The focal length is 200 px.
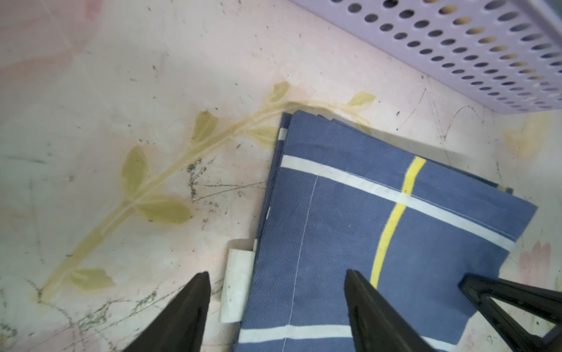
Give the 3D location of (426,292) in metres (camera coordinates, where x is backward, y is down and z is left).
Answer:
(-0.177, 0.102, -0.134)

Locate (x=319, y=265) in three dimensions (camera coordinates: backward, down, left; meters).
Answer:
(-0.148, 0.066, -0.032)

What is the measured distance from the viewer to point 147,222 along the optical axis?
0.115 m

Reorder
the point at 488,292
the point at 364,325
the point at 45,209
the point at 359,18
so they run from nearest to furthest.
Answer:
the point at 364,325
the point at 45,209
the point at 359,18
the point at 488,292

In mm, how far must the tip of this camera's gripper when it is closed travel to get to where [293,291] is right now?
59

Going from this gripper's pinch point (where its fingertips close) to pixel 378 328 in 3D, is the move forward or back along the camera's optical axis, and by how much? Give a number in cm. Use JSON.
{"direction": "back", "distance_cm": 2.8}

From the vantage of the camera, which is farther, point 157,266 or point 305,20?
point 305,20

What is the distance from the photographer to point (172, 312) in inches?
2.71

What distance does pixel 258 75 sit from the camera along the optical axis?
0.133m

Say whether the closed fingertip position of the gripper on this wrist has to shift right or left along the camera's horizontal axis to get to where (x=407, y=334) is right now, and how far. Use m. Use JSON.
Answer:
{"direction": "right", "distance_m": 0.039}

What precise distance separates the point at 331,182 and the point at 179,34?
0.133 m

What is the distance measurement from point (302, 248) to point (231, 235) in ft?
0.173

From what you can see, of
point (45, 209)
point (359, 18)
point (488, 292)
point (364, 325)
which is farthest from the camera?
point (488, 292)

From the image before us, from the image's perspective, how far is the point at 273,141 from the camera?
139 millimetres

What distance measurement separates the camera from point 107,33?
10.5 cm

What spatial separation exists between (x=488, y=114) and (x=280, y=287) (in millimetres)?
294

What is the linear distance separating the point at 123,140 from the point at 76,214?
4.3 centimetres

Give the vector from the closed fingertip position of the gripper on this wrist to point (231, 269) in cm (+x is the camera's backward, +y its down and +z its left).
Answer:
(-3.6, 1.1, 3.1)

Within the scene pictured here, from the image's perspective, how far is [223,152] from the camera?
0.421 ft

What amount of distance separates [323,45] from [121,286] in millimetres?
198

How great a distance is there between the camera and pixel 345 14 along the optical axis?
139 mm

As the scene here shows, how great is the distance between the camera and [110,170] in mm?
108

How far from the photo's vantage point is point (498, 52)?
0.143 meters

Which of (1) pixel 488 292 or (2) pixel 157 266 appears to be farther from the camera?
(1) pixel 488 292

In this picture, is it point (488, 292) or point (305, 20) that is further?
point (488, 292)

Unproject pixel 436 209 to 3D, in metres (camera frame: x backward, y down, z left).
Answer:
(-0.173, 0.031, -0.139)

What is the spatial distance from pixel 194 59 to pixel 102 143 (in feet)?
0.220
